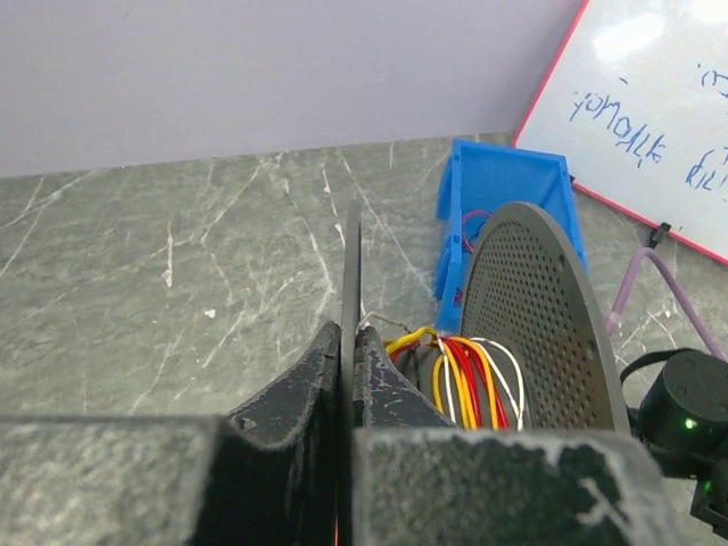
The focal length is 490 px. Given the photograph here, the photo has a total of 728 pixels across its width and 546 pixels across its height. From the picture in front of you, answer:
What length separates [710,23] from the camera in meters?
0.615

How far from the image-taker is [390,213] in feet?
2.317

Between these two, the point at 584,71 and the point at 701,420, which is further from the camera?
the point at 584,71

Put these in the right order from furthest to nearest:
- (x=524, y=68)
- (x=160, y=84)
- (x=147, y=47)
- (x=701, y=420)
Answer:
(x=524, y=68)
(x=160, y=84)
(x=147, y=47)
(x=701, y=420)

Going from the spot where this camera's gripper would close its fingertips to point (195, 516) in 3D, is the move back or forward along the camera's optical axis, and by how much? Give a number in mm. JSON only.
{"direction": "back", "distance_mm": 117}

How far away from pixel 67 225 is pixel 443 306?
0.494m

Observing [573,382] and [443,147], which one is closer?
[573,382]

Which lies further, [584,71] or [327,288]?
[584,71]

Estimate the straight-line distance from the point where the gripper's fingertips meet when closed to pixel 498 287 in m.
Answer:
0.091

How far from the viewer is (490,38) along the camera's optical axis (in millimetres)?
702

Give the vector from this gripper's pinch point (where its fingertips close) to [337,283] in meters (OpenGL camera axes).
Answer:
(-0.031, 0.005, -0.479)

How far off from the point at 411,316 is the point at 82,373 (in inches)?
14.74

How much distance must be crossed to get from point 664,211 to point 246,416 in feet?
2.546

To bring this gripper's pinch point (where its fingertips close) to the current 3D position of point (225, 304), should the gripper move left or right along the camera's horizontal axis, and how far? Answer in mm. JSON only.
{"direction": "left", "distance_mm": 164}

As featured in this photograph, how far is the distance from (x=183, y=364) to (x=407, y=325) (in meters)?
0.262

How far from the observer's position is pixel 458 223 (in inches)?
21.95

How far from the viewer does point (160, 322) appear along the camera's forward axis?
0.575 metres

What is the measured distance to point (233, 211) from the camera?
0.683 m

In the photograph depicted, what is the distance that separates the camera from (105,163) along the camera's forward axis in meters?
0.704

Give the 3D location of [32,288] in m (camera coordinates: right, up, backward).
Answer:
(-0.393, -0.018, -0.585)

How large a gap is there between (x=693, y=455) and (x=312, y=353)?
38.4 cm

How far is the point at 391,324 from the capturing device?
600 mm

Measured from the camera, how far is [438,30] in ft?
2.214

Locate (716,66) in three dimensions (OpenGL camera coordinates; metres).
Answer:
(0.459, 0.269, -0.625)

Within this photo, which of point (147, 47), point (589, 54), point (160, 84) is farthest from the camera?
point (589, 54)

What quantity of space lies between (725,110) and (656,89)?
8.9cm

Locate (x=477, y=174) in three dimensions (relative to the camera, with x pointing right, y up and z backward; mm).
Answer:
(154, 133, -664)
